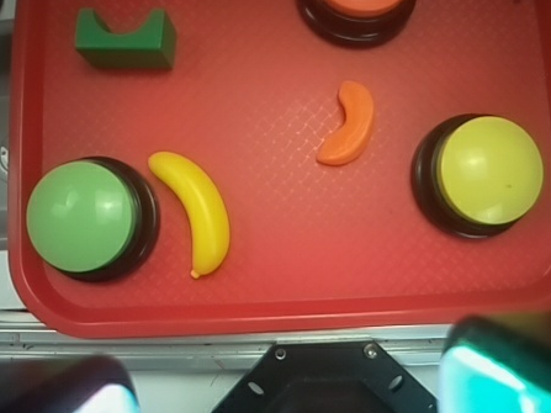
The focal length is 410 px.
- green button pixel: (83, 216)
- the red tray at (276, 268) distance from lens: 29 centimetres
- depth to the surface at (100, 86): 31 centimetres
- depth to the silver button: Silver button not visible
